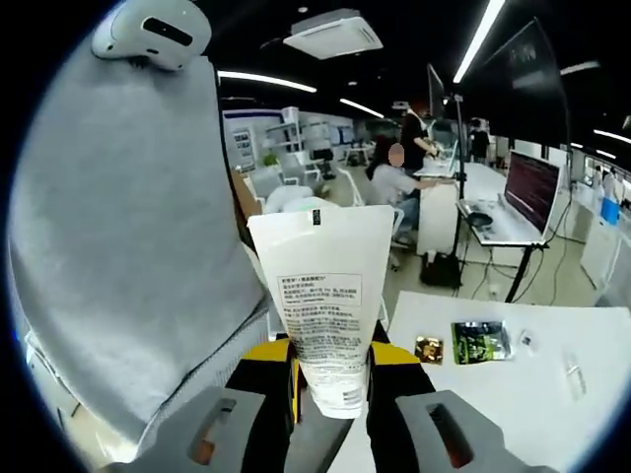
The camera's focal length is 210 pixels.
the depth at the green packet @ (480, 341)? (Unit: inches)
12.8in, roughly.
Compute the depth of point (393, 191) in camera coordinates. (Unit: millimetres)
About 1563mm from the camera.
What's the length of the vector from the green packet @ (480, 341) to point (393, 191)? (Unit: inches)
approx 55.4in
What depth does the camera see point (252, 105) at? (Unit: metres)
Estimated at 3.755m.
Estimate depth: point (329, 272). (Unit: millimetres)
Looks like 77mm.
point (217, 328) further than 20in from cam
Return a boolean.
false
